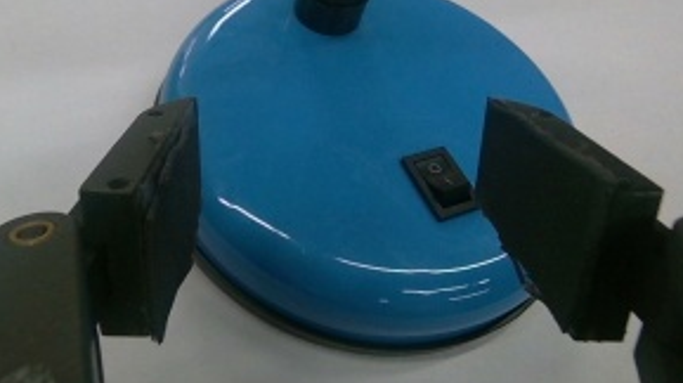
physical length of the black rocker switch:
1.9 cm.
